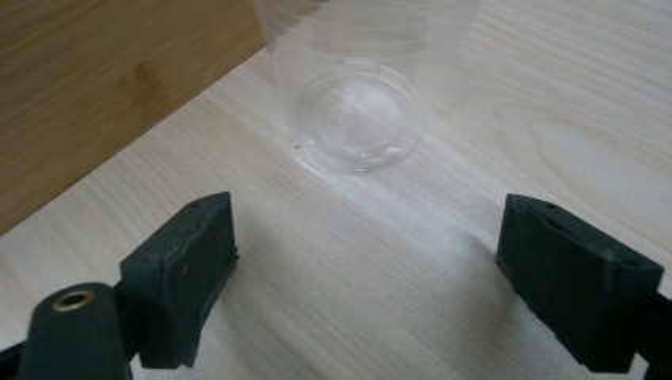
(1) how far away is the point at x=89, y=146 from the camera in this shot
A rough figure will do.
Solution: 0.11 m
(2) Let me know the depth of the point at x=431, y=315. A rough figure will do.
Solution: 0.10 m
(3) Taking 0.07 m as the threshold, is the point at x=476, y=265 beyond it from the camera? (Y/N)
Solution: Y
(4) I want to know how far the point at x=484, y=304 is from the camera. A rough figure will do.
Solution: 0.10 m
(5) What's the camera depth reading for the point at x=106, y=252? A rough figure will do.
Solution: 0.11 m
